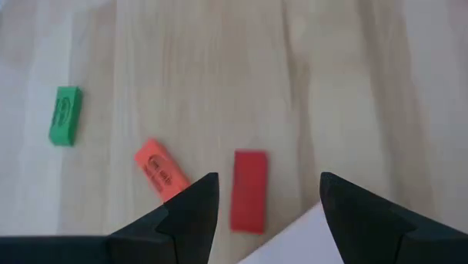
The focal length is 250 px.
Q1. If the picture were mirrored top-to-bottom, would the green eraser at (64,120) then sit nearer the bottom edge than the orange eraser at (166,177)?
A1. yes

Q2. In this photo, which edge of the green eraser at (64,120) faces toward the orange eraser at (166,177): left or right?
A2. right

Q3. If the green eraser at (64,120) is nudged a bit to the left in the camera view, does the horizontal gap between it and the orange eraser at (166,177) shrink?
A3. no

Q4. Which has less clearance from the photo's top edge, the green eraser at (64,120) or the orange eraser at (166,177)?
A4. the green eraser

